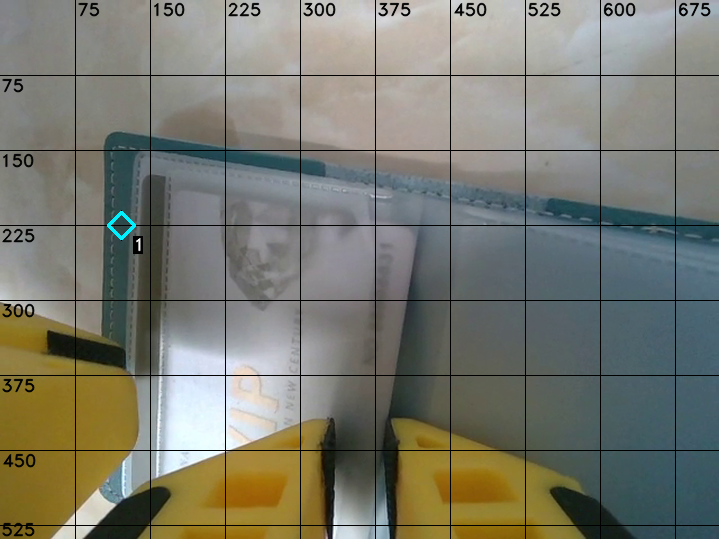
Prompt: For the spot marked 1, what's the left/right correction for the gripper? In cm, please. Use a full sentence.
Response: I need to move sideways to line up with the spot marked 1, and the move is 5.9 cm left.

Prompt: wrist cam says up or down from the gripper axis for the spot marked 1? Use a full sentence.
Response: For the jaws to point directly at the spot marked 1, the camera frame direction is up.

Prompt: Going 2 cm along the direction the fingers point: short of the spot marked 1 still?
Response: yes

